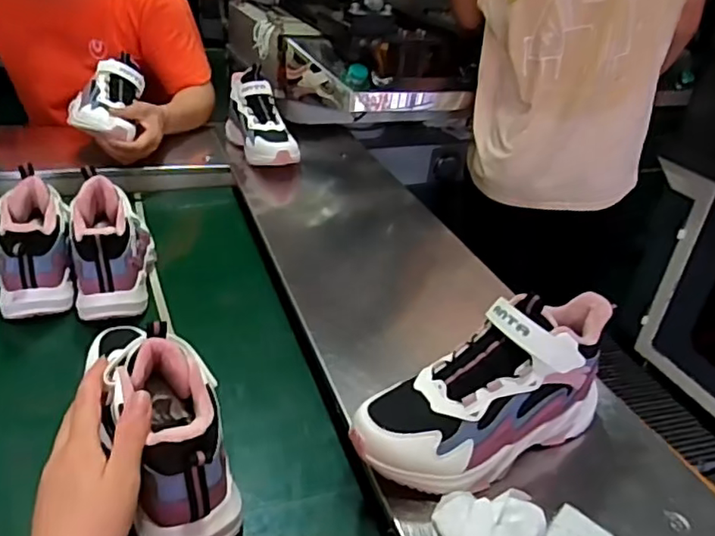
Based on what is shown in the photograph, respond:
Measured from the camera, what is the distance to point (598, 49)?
3.301 feet

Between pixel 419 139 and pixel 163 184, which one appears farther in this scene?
pixel 419 139

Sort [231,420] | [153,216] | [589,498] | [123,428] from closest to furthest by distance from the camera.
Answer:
1. [123,428]
2. [589,498]
3. [231,420]
4. [153,216]

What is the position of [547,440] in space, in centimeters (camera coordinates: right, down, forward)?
(17.9, 16.2, 55.4)

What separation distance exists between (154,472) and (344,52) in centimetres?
89.4

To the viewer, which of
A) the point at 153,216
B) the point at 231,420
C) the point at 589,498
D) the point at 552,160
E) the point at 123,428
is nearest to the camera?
the point at 123,428

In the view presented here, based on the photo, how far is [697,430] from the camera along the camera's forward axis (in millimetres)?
1678

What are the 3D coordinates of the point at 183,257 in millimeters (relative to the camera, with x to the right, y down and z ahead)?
(-310, -18, 1052)

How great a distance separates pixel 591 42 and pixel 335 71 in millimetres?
463

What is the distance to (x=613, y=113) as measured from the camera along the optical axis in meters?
1.093

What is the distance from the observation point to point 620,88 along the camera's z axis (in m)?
1.056

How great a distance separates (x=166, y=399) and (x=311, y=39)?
869 mm

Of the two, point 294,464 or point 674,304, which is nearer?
point 294,464

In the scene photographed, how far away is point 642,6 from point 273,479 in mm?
900

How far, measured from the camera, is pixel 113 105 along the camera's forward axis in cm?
99.2

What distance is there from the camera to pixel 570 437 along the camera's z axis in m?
0.563

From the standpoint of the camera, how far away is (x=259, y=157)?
103.5cm

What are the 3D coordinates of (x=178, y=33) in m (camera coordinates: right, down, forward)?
(-0.360, -0.471, 1.185)

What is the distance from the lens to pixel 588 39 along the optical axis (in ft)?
3.288

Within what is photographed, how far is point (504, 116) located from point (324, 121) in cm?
36.0

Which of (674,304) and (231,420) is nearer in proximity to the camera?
(231,420)

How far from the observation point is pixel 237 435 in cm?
57.4

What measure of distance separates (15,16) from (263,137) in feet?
1.933
